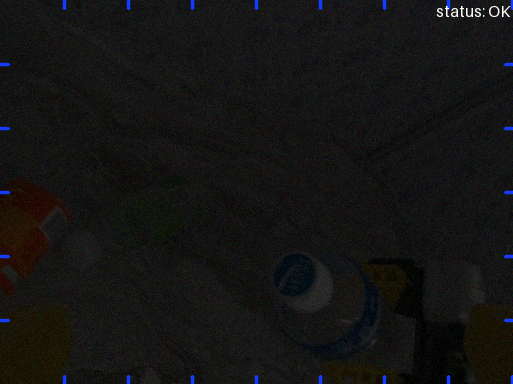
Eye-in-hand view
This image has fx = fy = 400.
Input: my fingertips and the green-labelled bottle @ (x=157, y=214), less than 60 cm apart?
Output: Yep
